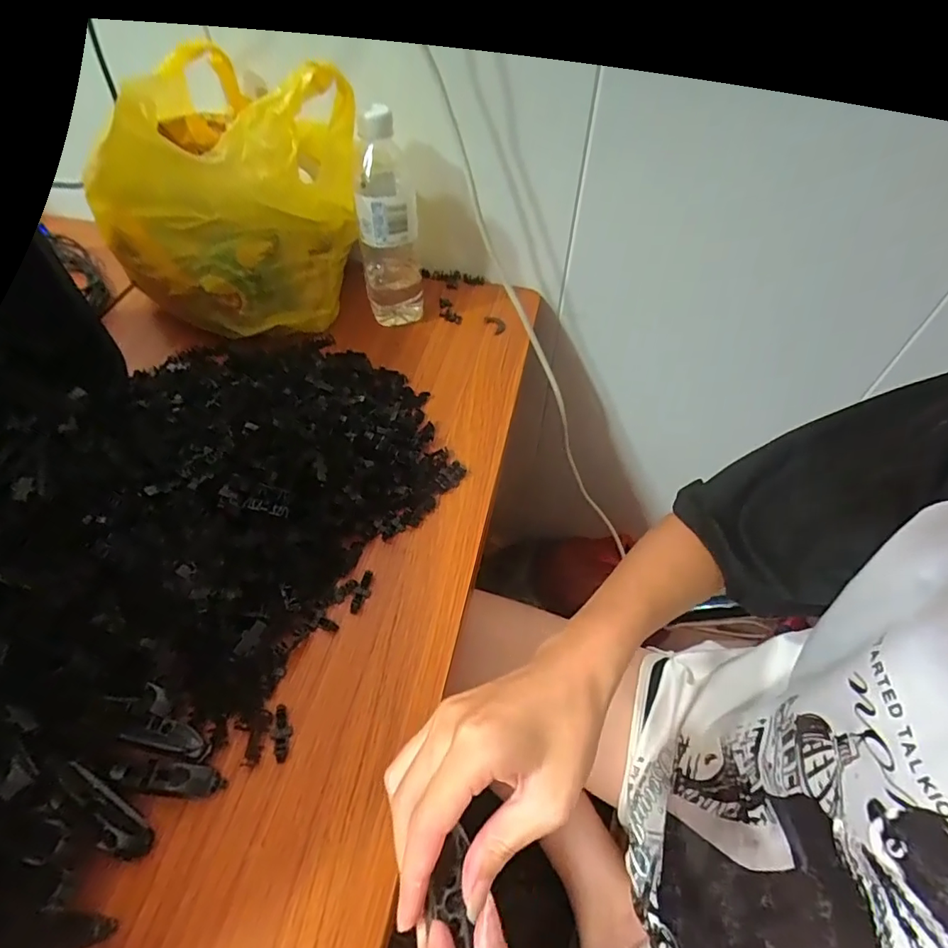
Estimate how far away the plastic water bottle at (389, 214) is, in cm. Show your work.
Opposite edges: (378, 103), (395, 326)
Actual span: about 23.8 cm
Span in the image = sqrt((395 - 378)^2 + (326 - 103)^2) = 224 px
Focal length: about 520 px
Distance from the camera = focal length * actual span / span in the image = 520 * 23.8 / 224 = 55.2 cm
